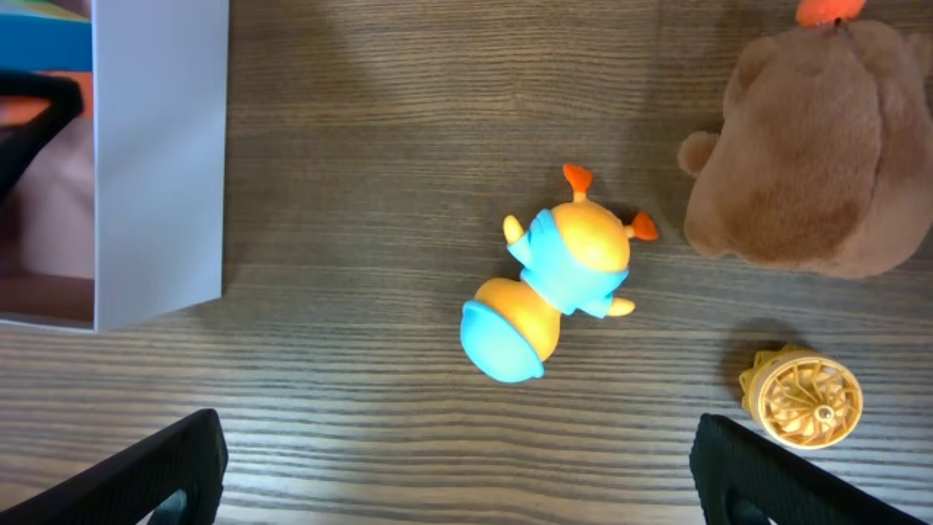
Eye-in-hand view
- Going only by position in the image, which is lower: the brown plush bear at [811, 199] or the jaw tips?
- In the image, the jaw tips appear lower than the brown plush bear at [811, 199].
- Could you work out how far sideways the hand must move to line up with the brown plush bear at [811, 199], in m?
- Measured left/right from the fingertips, the brown plush bear at [811, 199] sits 0.134 m to the right.
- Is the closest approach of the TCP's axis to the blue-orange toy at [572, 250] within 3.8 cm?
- no
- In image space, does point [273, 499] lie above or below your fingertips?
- In the 2D image, point [273, 499] is below the fingertips.
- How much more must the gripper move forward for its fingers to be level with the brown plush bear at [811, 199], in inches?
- The gripper's remaining advance to be level with the brown plush bear at [811, 199] is 4.1 in.
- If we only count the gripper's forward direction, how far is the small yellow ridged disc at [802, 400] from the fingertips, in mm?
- The remaining forward travel before the fingers are even with the small yellow ridged disc at [802, 400] is 118 mm.
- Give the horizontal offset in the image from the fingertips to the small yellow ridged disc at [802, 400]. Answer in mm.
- Centering the tool tip on the small yellow ridged disc at [802, 400] calls for a sideways translation of 173 mm to the right.
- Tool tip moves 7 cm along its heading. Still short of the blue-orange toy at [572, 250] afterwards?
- yes
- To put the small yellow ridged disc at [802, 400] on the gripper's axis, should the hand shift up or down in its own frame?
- To aim directly at the small yellow ridged disc at [802, 400], the end effector must shift, in its own frame, down.
